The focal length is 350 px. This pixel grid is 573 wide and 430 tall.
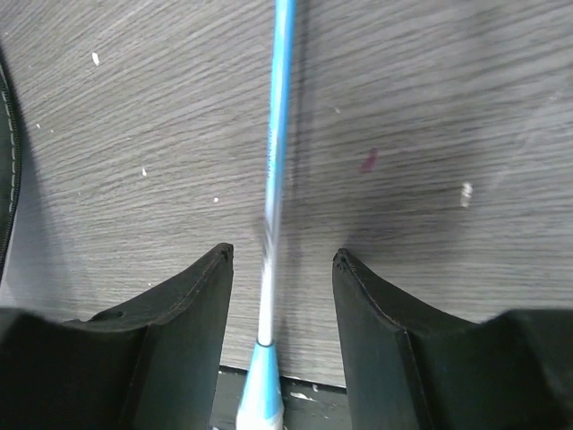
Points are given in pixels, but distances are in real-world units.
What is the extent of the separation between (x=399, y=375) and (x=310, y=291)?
4.11 inches

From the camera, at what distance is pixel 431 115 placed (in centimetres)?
11.6

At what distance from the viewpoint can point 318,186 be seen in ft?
0.474

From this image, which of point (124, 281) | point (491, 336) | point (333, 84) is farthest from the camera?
point (124, 281)

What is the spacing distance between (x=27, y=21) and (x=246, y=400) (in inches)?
9.37

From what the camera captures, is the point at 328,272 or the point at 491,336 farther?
the point at 328,272

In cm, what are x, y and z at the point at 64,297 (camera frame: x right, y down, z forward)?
(-18.9, 7.0, 29.4)

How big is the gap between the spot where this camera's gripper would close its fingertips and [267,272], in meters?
0.016

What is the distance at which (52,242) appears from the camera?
269 mm

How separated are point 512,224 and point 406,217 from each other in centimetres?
3.4

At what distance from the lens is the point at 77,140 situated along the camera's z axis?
209 millimetres

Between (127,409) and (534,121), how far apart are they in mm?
126

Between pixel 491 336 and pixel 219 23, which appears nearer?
pixel 491 336

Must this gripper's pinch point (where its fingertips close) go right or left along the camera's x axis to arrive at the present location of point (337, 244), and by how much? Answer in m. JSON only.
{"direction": "right", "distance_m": 0.024}

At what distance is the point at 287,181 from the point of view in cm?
15.1

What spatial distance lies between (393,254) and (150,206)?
136 millimetres

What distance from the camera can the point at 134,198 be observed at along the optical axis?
20.3 cm

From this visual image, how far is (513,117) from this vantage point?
0.346ft

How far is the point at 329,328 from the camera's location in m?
0.169

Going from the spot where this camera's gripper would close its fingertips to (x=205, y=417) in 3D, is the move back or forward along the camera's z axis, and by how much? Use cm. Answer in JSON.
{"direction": "back", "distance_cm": 4.4}

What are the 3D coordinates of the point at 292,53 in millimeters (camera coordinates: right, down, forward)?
(2, -60, 130)

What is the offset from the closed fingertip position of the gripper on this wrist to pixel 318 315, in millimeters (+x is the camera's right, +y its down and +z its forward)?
(17, 31, 20)

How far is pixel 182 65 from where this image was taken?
15.5cm

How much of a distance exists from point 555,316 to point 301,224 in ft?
0.403

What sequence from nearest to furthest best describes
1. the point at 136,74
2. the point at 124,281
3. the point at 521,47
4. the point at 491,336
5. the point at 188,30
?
1. the point at 491,336
2. the point at 521,47
3. the point at 188,30
4. the point at 136,74
5. the point at 124,281

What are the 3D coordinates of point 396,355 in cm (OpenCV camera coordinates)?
(2.0, 2.6, 6.5)

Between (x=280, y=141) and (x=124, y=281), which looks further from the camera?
(x=124, y=281)
